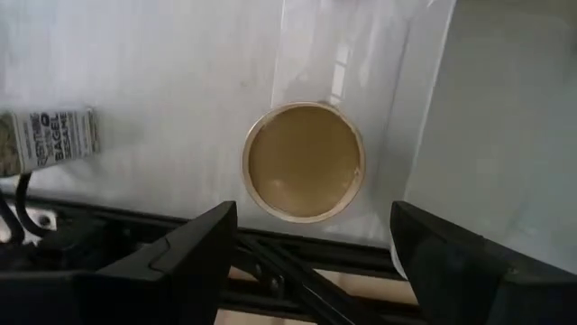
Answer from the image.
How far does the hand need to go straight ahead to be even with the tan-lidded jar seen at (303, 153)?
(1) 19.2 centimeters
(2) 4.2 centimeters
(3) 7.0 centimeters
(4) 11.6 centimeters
2
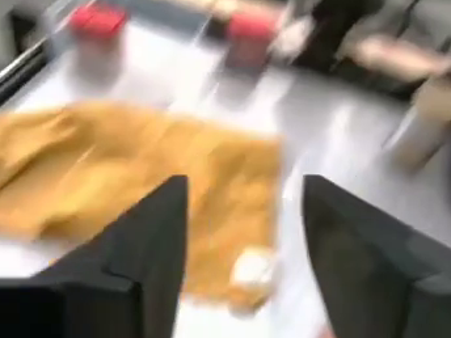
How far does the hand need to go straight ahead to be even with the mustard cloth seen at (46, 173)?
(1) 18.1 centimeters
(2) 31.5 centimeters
2
